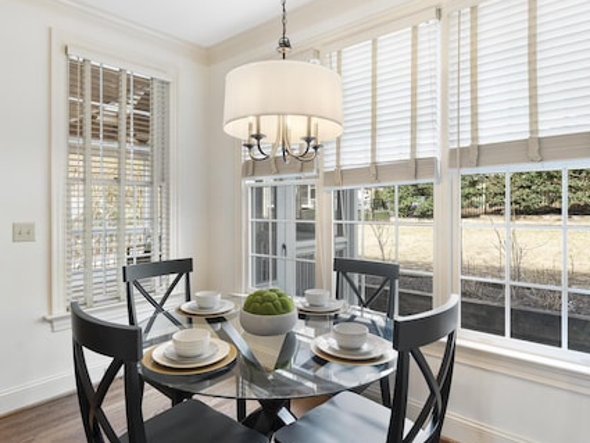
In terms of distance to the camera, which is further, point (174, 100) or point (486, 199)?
point (174, 100)

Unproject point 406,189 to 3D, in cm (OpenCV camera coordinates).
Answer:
(70, -21, 252)

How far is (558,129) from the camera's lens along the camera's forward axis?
1.88 metres

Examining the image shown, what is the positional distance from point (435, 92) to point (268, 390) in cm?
186

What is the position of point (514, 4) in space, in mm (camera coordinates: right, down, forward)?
(1119, -1110, 1988)

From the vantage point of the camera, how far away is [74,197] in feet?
9.17

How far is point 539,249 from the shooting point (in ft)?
6.81

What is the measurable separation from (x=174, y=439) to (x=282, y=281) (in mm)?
1829

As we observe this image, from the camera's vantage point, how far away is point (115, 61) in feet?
9.65

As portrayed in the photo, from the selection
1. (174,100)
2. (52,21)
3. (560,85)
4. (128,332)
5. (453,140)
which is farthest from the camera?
(174,100)

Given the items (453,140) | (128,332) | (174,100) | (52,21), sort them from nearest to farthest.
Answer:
(128,332) → (453,140) → (52,21) → (174,100)

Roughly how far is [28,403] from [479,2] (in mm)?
3614

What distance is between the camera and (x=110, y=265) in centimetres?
300

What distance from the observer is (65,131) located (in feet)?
8.89

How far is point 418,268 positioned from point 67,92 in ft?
8.71

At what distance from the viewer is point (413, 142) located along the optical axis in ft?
7.71

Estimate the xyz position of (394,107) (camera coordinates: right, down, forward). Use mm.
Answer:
(620, -713, 2438)

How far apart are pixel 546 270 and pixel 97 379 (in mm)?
3038

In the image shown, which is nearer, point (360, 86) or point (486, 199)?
point (486, 199)

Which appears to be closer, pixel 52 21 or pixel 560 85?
pixel 560 85

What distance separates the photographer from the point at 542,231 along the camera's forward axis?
80.8 inches

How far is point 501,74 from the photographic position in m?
2.04

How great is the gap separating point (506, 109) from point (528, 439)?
1.64 m
